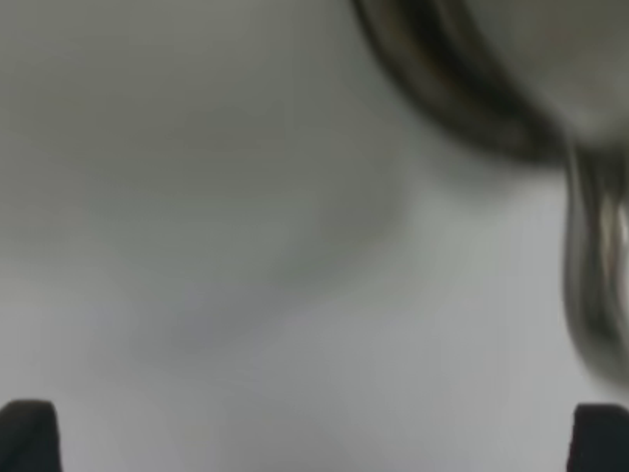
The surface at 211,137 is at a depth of 17.7 cm.
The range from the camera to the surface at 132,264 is 18.0 cm.
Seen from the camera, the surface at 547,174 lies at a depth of 18.7 cm.
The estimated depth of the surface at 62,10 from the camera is 16.8 cm.
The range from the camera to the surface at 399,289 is 18.7 cm.
